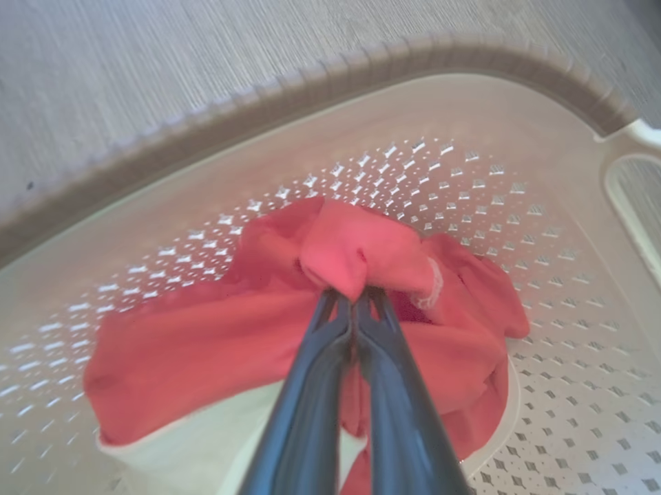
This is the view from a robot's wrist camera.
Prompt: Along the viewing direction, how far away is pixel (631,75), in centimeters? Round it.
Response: 30 centimeters.

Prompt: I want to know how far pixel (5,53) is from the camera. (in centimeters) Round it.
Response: 27 centimeters.

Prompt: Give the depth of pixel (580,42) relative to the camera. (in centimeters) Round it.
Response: 30 centimeters.

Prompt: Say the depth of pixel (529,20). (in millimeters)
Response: 303 millimeters.

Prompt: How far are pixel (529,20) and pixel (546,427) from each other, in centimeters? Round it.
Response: 36 centimeters.

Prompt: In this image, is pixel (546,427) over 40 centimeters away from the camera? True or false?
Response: False.

